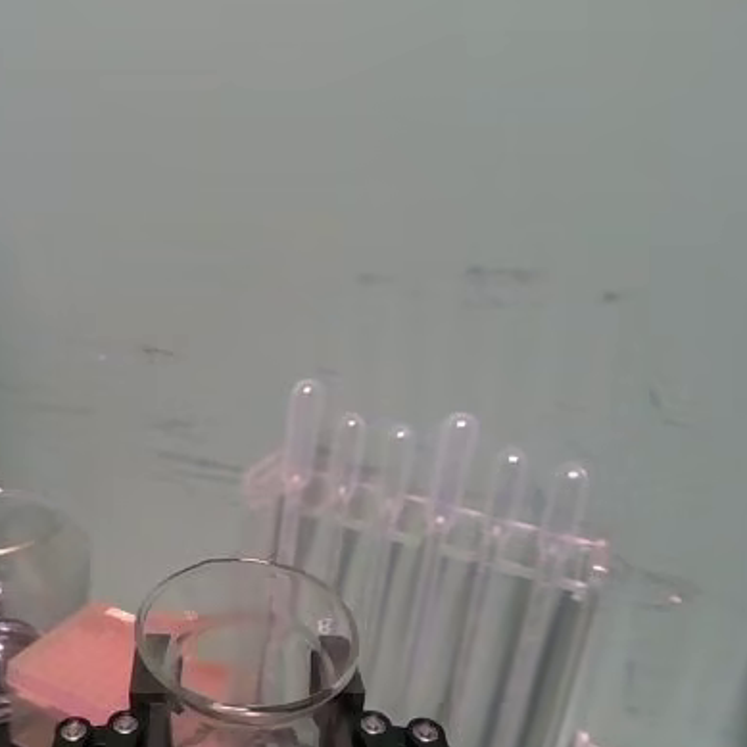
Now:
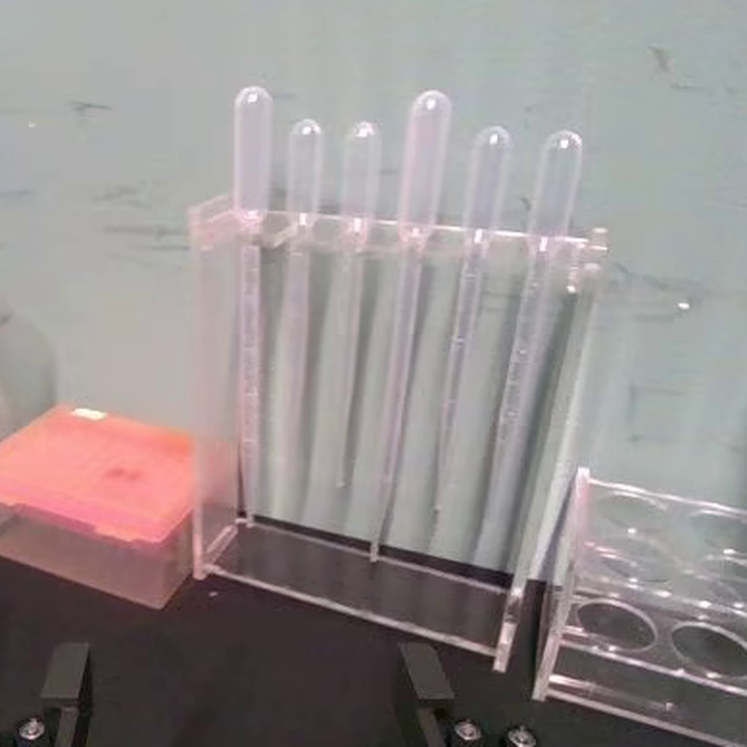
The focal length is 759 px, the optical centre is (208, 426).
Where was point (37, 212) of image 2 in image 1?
[97, 428]
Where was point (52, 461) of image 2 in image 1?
[86, 666]
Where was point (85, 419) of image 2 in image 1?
[117, 621]
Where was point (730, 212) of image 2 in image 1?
[717, 529]
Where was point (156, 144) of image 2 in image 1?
[213, 392]
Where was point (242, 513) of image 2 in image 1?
hidden
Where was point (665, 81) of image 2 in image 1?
[660, 416]
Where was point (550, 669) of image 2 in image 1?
out of view
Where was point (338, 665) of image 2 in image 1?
out of view
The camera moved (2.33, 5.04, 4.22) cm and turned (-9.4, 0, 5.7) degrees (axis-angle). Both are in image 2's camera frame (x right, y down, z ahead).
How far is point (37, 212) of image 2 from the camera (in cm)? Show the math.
In image 1: (97, 428)
Lens distortion: small
Corrected for the turn = (97, 428) rotated by (9.4, 0, -5.7) degrees = (90, 314)
Shift in y = 314 - 212 = 102 px
Pixels from centre = 314 - 426 = -112 px
Depth = (focal length * move down - pixels from centre * move ahead) / shift = (759 * 5.04 - (-112) * 4.22) / 102 = (3825.36 - (-472.64)) / 102 = 4298 / 102 = 42.1 cm
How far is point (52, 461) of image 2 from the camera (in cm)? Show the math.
In image 1: (86, 666)
Lens distortion: small
Corrected for the turn = (86, 666) rotated by (9.4, 0, -5.7) degrees = (108, 545)
Shift in y = 545 - 461 = 84 px
Pixels from centre = 545 - 426 = 119 px
Depth = (focal length * move down - pixels from centre * move ahead) / shift = (759 * 5.04 - 119 * 4.22) / 84 = (3825.36 - 502.18) / 84 = 3323.18 / 84 = 39.6 cm
